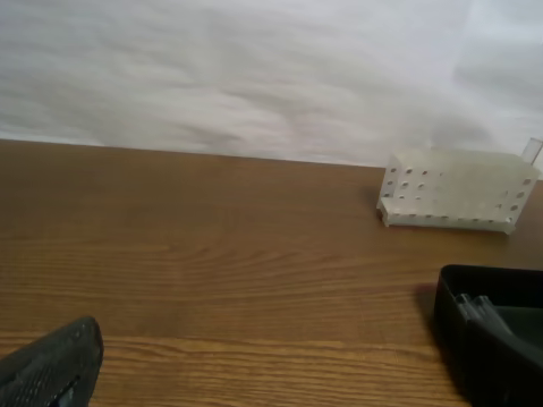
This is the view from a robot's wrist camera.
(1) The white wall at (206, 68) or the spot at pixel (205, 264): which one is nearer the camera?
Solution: spot at pixel (205, 264)
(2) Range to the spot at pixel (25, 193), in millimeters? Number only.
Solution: 476
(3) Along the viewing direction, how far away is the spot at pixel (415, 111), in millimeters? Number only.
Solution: 595
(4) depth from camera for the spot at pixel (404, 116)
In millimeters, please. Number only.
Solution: 598
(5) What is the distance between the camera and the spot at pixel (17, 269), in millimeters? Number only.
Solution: 356
